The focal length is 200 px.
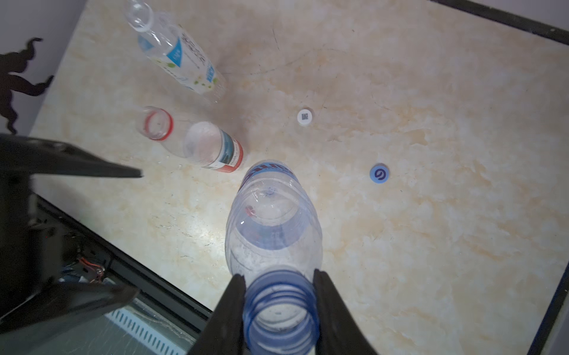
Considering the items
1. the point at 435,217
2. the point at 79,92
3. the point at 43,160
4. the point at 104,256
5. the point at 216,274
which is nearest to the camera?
the point at 43,160

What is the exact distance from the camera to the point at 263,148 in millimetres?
410

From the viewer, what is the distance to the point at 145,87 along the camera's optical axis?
45.8 cm

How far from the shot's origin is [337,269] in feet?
1.233

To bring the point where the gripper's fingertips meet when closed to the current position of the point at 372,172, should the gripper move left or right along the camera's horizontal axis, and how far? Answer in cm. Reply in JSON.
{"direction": "right", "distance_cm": 17.9}

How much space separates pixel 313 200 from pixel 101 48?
60.3cm

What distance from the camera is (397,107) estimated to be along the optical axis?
1.242 feet

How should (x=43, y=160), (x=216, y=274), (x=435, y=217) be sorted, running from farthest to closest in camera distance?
(x=216, y=274), (x=435, y=217), (x=43, y=160)

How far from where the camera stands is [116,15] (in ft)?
1.576

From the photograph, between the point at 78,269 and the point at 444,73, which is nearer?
the point at 444,73

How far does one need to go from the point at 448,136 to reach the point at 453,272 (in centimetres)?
22.7

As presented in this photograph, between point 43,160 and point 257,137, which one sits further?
point 257,137

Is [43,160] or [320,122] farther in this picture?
[320,122]

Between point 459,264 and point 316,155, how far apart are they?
0.307 m

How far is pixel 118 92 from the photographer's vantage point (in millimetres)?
467

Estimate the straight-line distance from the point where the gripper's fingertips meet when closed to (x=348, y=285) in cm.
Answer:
34.1

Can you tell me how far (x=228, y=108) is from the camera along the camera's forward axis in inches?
16.78

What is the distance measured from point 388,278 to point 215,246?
33.6 cm

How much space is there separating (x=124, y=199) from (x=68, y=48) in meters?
0.390

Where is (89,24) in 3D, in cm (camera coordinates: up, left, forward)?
(33.5, 46.4, 49.0)

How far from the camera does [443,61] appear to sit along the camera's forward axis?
0.372 m

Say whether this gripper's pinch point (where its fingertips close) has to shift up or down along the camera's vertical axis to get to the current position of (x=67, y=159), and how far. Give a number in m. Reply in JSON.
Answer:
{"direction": "up", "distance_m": 0.057}

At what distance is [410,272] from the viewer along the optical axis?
1.177 feet

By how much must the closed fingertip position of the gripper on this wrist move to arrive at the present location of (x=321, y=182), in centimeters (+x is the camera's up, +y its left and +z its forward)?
(3.0, -8.6, 29.4)

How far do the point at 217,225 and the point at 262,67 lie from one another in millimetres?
324

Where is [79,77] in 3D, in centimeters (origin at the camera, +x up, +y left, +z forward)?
(21.1, 48.3, 48.5)

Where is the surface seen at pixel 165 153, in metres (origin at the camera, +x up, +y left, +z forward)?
(0.036, 0.248, 0.441)
